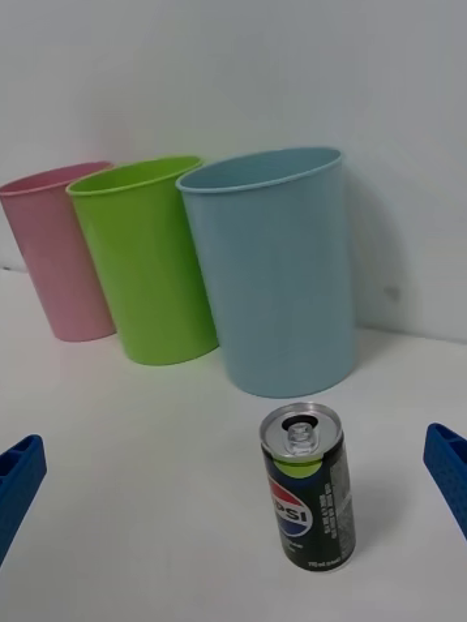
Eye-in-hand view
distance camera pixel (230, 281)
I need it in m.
0.480 m.
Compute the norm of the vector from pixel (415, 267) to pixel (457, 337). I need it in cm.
8.8 cm.
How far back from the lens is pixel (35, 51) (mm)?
738 mm.
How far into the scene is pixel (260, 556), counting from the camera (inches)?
14.3 in.
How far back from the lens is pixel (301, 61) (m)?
0.518 m.
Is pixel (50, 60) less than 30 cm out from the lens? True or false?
False.
